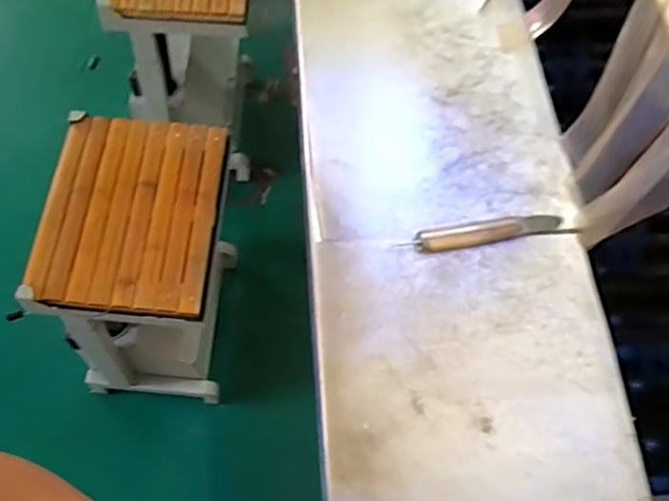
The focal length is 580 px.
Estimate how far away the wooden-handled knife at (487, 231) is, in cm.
63.7
